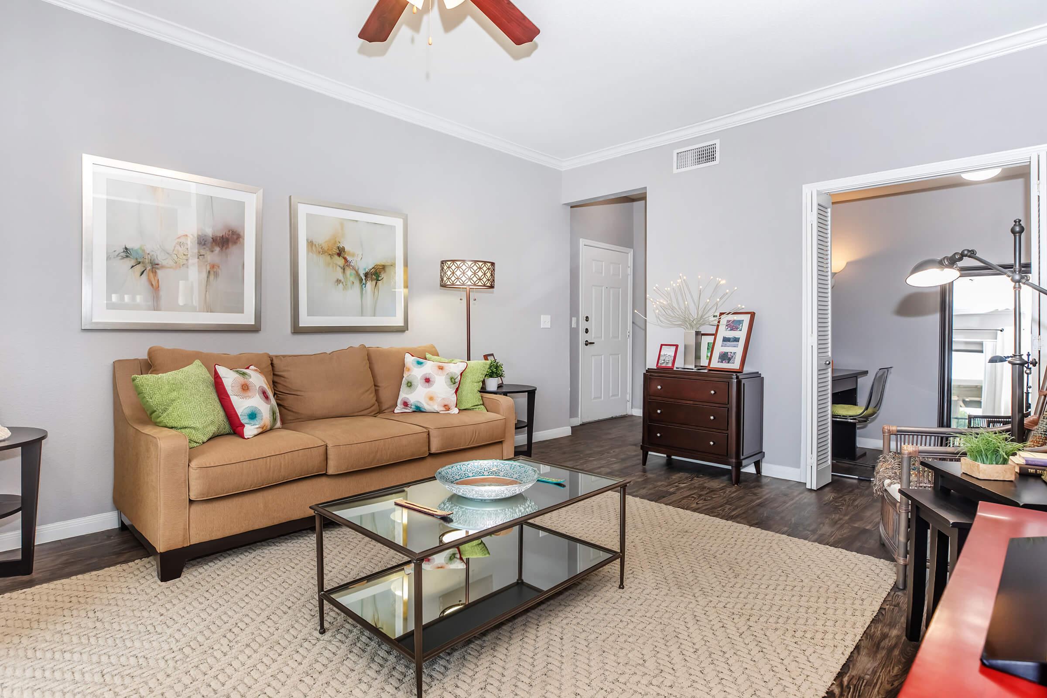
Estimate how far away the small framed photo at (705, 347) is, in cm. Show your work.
Edge pixels: (705, 332), (701, 367)
True size ≈ 27.2 cm
Apparent size = √((705 − 701)² + (367 − 332)²) = 35 px
Focal length ≈ 550 px
Depth = focal length × true size / apparent size = 550 × 27.2 / 35 = 427.4 cm
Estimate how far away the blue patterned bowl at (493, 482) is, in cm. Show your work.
Edge pixels: (435, 476), (538, 476)
True size ≈ 40.6 cm
Apparent size = 538 − 435 = 103 px
Depth = focal length × true size / apparent size = 550 × 40.6 / 103 = 216.8 cm
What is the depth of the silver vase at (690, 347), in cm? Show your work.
Edge pixels: (692, 330), (691, 368)
True size ≈ 29.8 cm
Apparent size = √((692 − 691)² + (368 − 330)²) = 38 px
Depth = focal length × true size / apparent size = 550 × 29.8 / 38 = 431.3 cm
